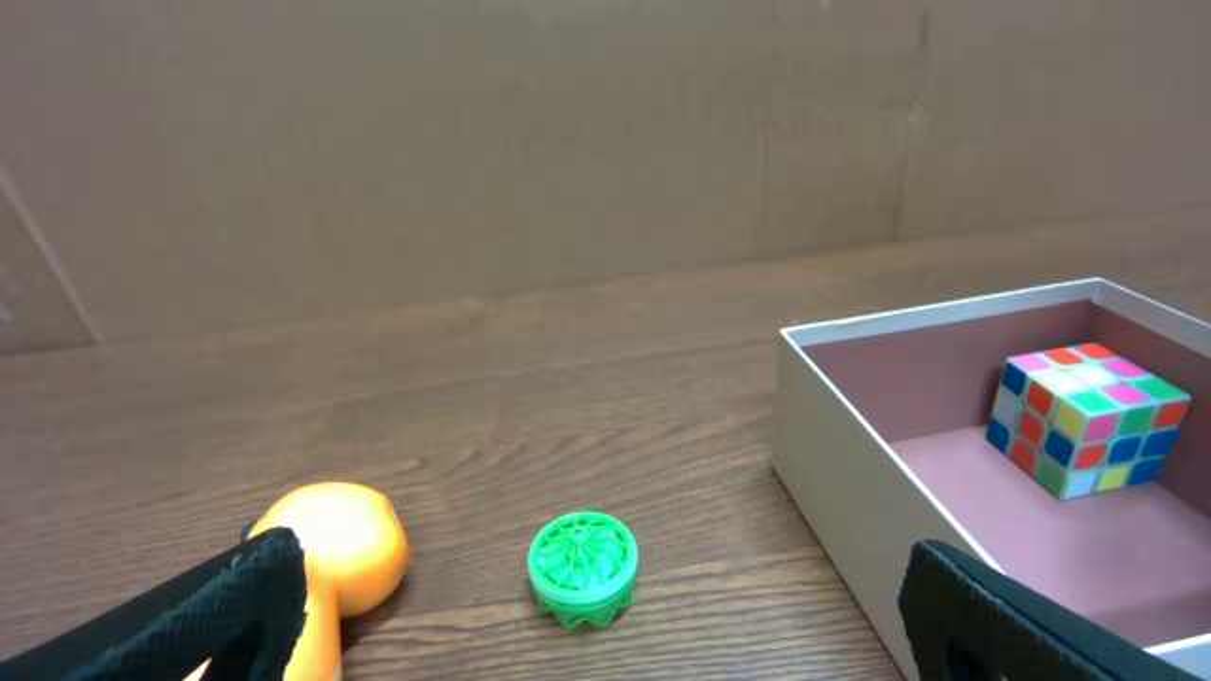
Grasp planning: width of the green cap? In cm, please.
About 4.9 cm
Depth estimate for the green cap, please. In cm, please.
About 28.5 cm
How far is the box seen at x=897, y=479 located from the cube seen at x=1087, y=413? In cm, please.
About 14.5 cm
Which is more close to camera, the box or the cube?
The box
